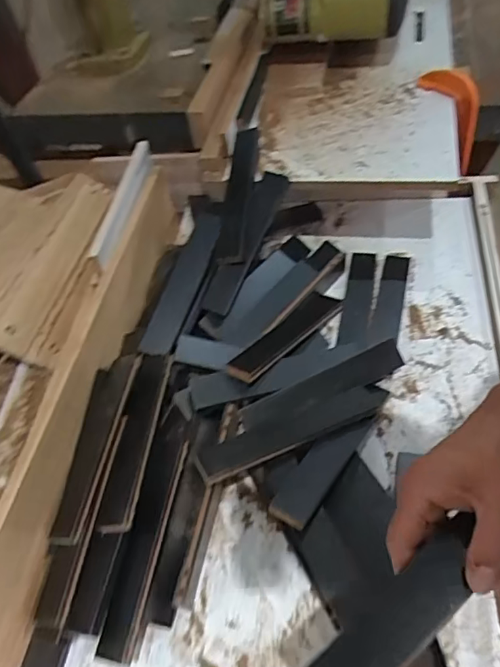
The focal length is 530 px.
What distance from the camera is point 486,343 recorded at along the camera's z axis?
2.360ft

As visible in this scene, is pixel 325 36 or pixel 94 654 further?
pixel 325 36

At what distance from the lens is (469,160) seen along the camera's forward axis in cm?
92.0

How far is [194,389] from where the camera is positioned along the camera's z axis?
25.59 inches

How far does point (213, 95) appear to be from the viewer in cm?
94.6

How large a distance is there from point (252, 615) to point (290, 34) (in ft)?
2.992

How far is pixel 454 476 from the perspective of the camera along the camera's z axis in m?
0.375

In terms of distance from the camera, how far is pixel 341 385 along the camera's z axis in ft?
2.218

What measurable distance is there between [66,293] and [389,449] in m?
0.512

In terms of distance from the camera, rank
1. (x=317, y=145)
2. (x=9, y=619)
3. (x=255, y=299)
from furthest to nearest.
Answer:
(x=317, y=145) > (x=255, y=299) > (x=9, y=619)

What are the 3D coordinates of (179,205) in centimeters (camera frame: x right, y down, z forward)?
(-13.8, -25.2, 103.7)

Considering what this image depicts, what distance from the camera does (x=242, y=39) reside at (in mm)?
895

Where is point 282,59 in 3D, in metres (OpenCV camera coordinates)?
(0.061, -0.509, 0.985)

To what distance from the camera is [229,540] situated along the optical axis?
1.947 ft

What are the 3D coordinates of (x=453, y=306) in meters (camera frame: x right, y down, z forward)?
(0.297, -0.040, 0.770)

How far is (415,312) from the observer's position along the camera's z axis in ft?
2.523

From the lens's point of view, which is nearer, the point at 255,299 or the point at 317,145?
the point at 255,299

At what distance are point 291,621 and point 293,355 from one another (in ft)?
1.006

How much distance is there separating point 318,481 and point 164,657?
233 mm

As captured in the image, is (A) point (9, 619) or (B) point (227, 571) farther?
(B) point (227, 571)

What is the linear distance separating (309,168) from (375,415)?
1.252 feet

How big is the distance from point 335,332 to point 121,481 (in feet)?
1.180

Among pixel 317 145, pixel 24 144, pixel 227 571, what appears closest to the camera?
pixel 227 571
